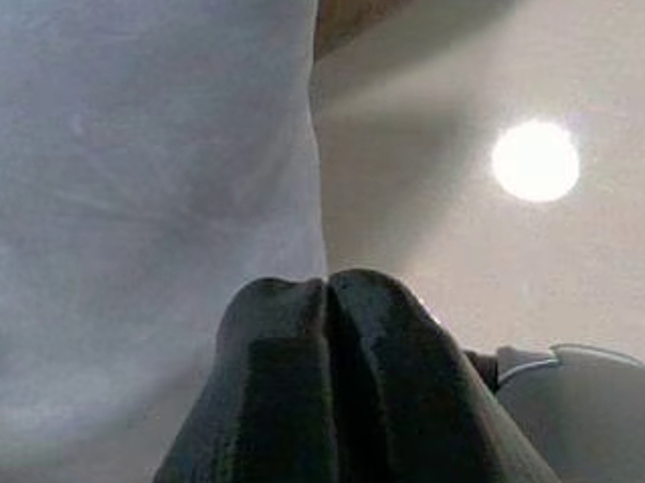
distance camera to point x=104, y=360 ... 30.9 cm
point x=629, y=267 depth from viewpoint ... 55.8 cm
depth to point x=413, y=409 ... 6.8 cm
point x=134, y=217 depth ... 26.3 cm
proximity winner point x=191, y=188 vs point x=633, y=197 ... point x=191, y=188
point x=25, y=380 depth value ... 30.7 cm
